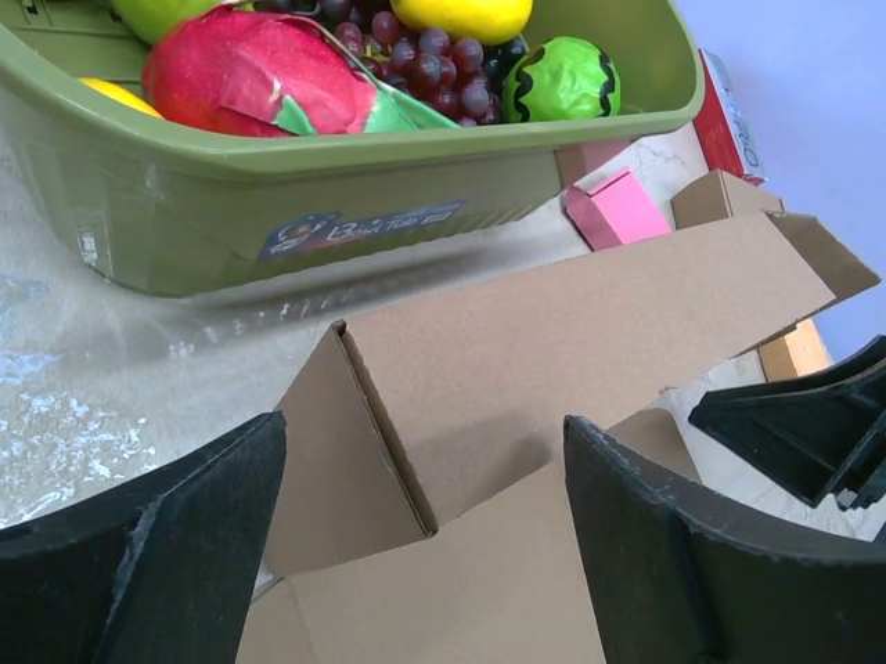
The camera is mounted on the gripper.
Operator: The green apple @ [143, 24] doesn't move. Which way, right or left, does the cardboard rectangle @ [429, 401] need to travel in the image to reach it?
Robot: Left
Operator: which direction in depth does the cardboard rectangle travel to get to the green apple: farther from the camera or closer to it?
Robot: Farther
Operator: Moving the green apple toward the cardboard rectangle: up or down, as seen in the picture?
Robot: Down
